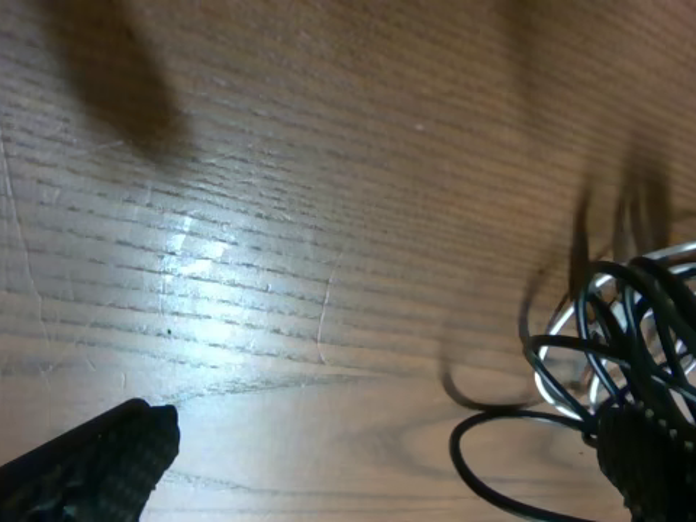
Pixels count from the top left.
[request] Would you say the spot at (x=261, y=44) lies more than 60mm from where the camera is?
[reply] Yes.
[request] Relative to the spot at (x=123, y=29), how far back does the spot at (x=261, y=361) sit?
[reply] Approximately 59mm.
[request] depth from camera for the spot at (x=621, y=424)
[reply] Approximately 90mm.
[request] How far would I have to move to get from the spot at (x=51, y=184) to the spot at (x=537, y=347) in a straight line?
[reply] Approximately 183mm.
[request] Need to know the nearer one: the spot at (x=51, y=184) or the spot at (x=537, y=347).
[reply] The spot at (x=51, y=184).
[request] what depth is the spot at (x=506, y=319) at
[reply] Approximately 191mm.
